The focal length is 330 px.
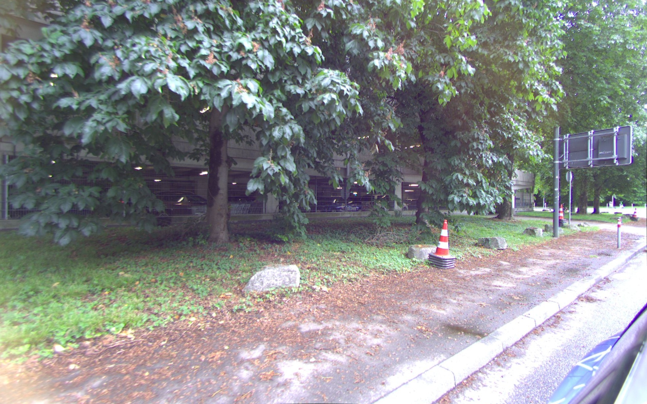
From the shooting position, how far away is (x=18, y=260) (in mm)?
4893

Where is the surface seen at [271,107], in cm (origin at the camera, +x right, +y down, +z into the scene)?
(-48, -88, 336)

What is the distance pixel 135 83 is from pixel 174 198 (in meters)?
8.61

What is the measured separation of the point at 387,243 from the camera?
29.0 feet

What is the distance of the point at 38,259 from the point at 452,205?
7.98 meters

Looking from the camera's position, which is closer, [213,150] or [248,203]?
[213,150]

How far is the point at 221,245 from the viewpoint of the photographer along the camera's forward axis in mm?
6679

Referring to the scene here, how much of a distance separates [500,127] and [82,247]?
32.4 feet

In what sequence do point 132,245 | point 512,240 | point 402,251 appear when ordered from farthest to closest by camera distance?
point 512,240 > point 402,251 > point 132,245

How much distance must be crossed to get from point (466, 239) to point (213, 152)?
25.3 ft

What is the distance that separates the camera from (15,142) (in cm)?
385

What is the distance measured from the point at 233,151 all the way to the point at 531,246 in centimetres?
1003

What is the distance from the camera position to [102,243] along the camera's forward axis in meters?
6.54

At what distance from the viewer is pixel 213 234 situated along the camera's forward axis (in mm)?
6878

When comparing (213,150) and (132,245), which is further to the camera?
(213,150)

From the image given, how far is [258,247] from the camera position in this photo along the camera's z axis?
690 cm

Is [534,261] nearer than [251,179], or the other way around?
[251,179]

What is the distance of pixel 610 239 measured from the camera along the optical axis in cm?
1237

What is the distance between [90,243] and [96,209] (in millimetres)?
2099

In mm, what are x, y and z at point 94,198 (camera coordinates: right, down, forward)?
(-3362, 7, 5001)

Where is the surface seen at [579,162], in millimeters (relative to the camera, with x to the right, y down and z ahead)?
(10054, -1342, 12898)

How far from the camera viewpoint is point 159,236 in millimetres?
7558

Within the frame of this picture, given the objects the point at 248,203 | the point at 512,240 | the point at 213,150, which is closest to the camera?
the point at 213,150
